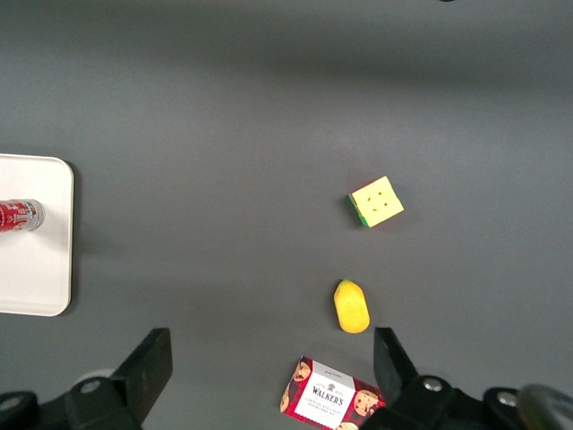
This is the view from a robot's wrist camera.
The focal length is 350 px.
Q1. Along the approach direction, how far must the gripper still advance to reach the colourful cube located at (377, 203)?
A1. About 0.352 meters

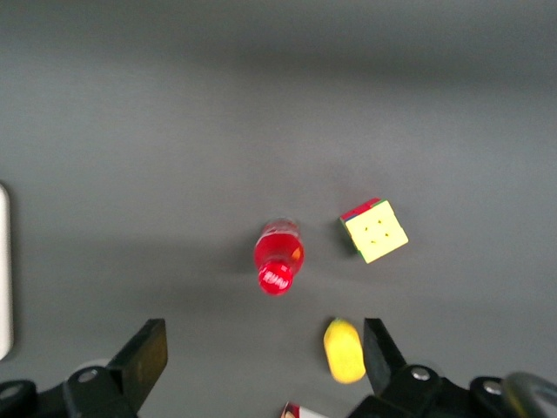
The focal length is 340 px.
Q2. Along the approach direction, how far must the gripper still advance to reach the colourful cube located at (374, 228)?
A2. About 0.245 meters

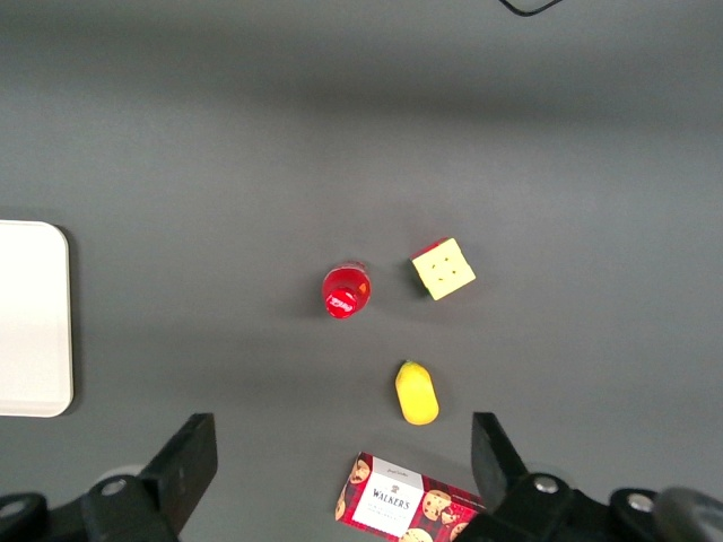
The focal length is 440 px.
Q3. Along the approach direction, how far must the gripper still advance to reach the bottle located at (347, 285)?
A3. About 0.272 meters

